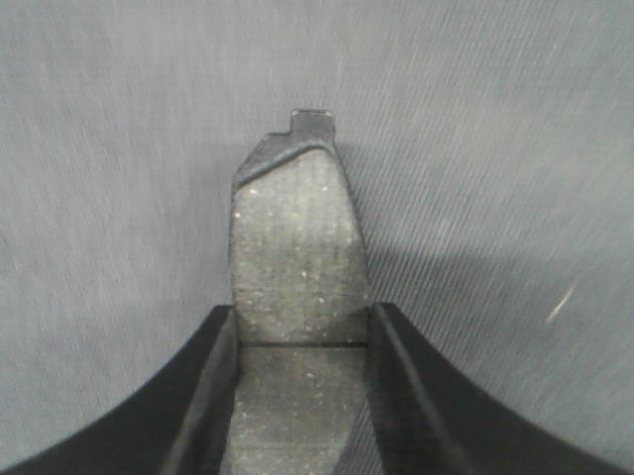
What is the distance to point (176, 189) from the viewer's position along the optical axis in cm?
15.6

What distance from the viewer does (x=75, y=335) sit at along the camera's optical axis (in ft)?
0.54

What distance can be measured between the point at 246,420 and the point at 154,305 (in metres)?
0.06

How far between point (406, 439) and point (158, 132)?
0.12 metres

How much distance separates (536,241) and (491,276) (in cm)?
1.6

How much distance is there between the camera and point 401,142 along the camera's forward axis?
148mm

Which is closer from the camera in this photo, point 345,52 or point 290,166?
point 290,166

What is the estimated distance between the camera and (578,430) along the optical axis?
15.1cm

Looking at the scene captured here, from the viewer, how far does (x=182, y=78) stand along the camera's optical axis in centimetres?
15.3

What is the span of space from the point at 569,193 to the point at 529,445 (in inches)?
3.92

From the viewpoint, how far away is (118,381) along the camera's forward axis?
0.537ft

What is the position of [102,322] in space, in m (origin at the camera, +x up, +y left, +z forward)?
(-0.035, 0.067, 0.163)

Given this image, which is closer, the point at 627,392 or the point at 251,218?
the point at 251,218

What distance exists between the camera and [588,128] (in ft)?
0.47

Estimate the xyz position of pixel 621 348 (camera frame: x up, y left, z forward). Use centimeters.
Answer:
(-4.0, -9.5, 14.7)

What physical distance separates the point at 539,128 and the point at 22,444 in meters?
0.20

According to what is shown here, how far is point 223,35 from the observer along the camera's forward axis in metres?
0.15

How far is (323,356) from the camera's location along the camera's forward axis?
0.12 m

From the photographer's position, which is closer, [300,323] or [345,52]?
[300,323]

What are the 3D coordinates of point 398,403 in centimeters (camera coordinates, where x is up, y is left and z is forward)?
(-3.4, -1.7, 9.0)

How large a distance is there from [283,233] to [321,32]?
2.75 inches
